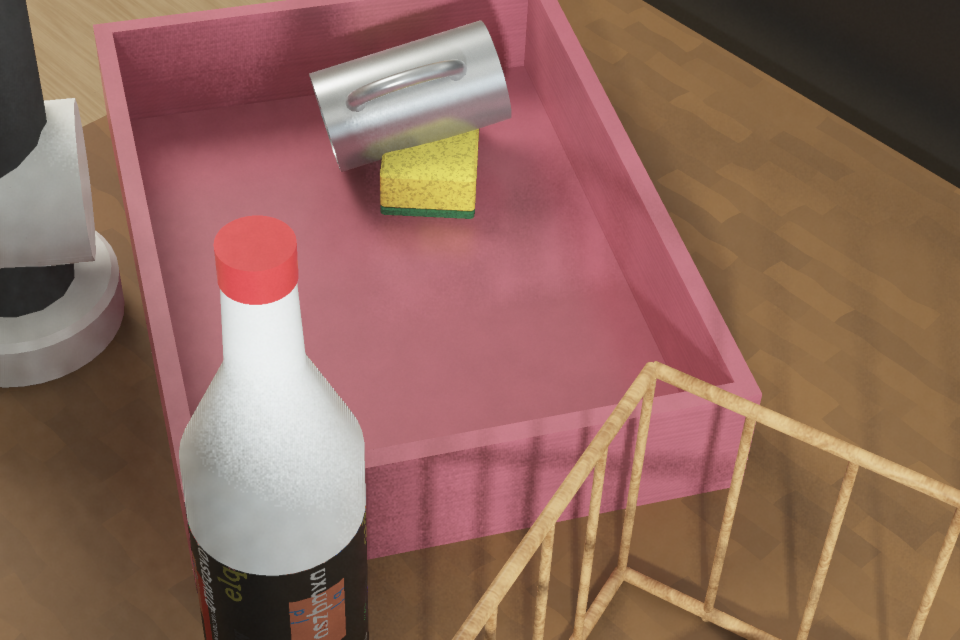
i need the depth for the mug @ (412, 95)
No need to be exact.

around 1.04 m

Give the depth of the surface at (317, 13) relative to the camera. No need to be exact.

around 1.11 m

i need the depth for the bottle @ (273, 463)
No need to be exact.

around 0.66 m

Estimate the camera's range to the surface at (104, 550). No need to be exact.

around 0.89 m

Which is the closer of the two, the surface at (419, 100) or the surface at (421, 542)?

the surface at (421, 542)

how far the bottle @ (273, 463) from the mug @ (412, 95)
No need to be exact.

around 0.43 m

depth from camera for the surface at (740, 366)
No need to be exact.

around 0.89 m

